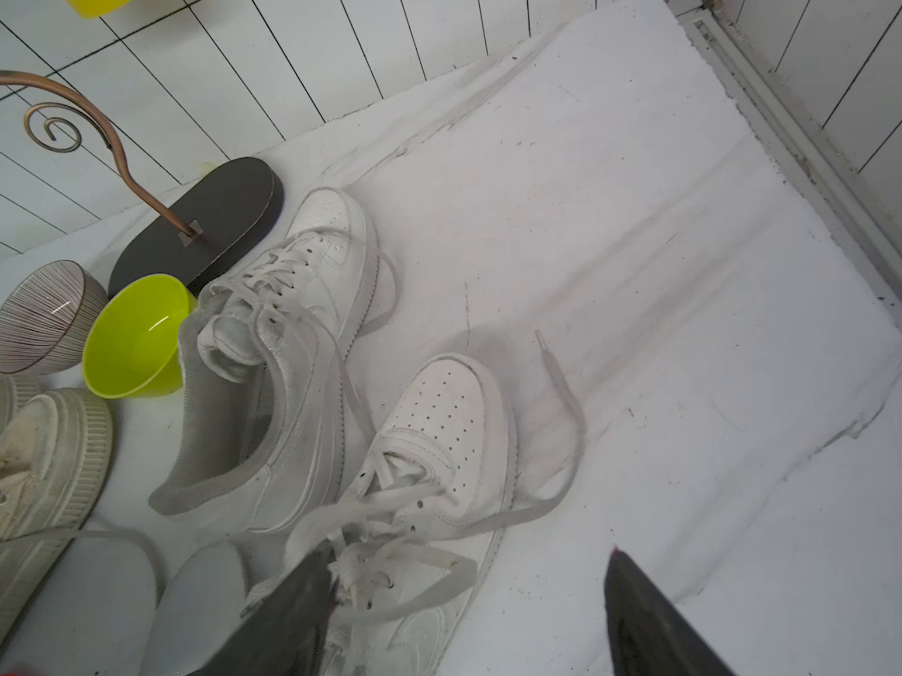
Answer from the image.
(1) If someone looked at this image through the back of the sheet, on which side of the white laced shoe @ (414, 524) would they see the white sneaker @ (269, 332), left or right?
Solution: right
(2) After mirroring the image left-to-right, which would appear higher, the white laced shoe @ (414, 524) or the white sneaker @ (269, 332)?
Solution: the white sneaker
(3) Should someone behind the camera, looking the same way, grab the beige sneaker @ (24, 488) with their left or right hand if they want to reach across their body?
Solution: right
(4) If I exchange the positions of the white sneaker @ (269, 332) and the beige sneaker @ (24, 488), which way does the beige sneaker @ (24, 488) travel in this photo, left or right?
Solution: right
